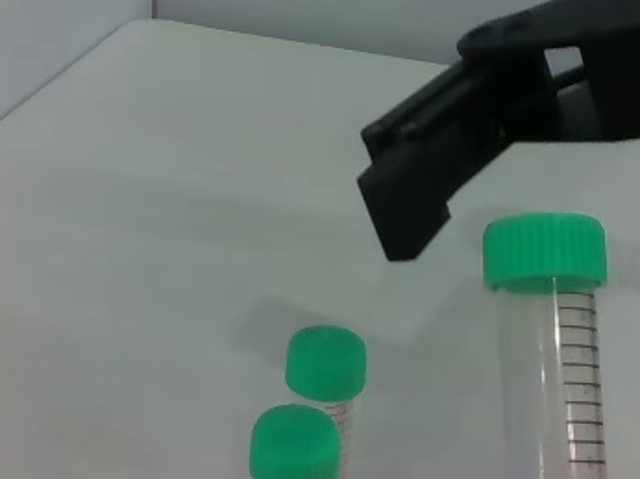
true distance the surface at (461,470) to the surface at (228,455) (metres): 0.089
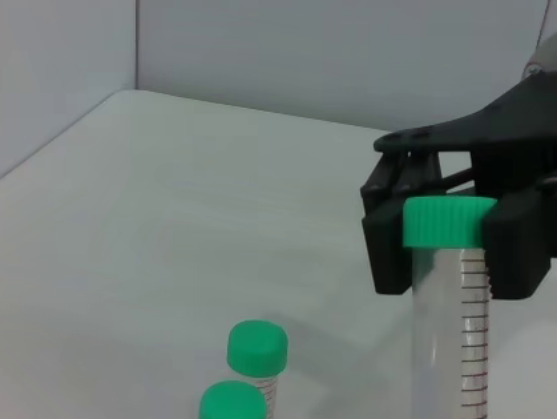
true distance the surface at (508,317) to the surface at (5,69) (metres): 0.386
